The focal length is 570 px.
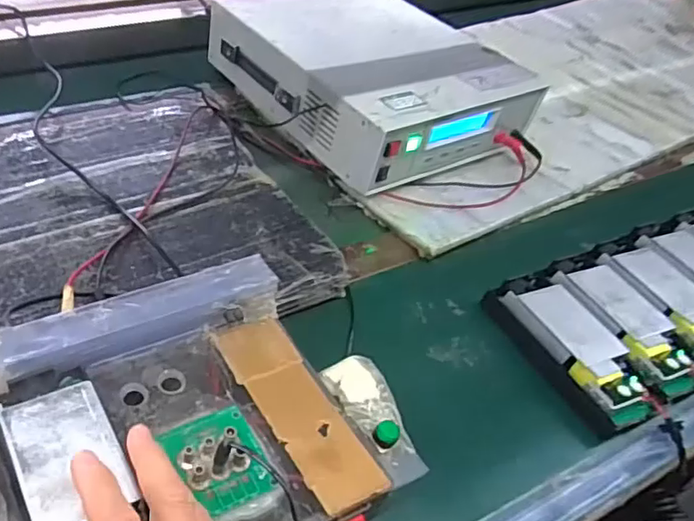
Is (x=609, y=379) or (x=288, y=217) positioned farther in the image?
(x=288, y=217)

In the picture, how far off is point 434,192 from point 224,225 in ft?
0.91

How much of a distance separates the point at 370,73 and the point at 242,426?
50.5cm

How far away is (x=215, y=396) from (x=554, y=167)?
0.63 meters

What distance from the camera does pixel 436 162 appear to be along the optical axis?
0.75 meters

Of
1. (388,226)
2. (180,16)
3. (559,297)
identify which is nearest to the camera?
(559,297)

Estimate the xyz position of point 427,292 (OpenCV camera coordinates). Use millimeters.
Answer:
(81, 35, 640)

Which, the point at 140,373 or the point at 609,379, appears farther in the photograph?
the point at 609,379

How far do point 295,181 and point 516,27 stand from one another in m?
0.66

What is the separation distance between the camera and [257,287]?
0.44 meters

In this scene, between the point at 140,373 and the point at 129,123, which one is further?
the point at 129,123

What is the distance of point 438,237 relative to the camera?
0.68 m

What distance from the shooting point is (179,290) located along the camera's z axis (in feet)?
1.39

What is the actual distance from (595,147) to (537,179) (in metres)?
0.18

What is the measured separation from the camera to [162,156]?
0.67 meters

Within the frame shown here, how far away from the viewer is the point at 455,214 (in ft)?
2.36

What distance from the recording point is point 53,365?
348 millimetres

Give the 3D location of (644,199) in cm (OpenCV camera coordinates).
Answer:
(39.0, -7.9, 88.7)

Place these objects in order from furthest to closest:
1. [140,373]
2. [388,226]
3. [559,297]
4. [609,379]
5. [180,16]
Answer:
1. [180,16]
2. [388,226]
3. [559,297]
4. [609,379]
5. [140,373]

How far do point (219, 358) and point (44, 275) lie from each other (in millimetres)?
213

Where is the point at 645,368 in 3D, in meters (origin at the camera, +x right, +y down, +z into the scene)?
(0.270, 0.103, 0.598)

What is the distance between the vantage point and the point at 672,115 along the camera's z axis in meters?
1.06

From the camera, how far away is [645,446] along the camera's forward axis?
21.79 inches
